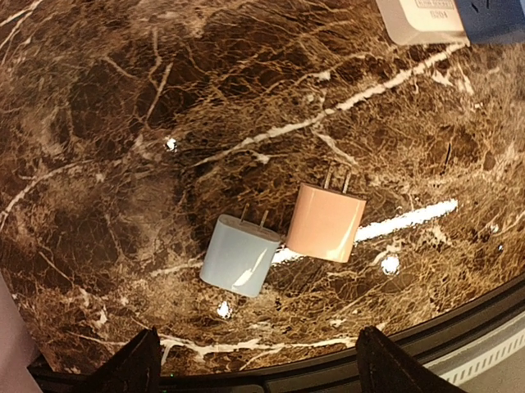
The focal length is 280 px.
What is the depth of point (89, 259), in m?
0.206
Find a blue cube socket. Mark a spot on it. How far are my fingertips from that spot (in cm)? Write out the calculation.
Where the fingertips would meet: at (262, 346), depth ~ 9.2 cm
Blue cube socket: at (243, 247), depth ~ 17.0 cm
Forward = object depth - fingertip depth = 17.0 - 9.2 = 7.8 cm
Right of the fingertips ~ -1.0 cm
Down from the fingertips ~ -2.4 cm
Distance = sqrt(forward**2 + right**2 + down**2) = sqrt(7.8**2 + (-1.0)**2 + (-2.4)**2) = 8.2 cm
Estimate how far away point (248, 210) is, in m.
0.194
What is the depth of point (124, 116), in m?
0.185
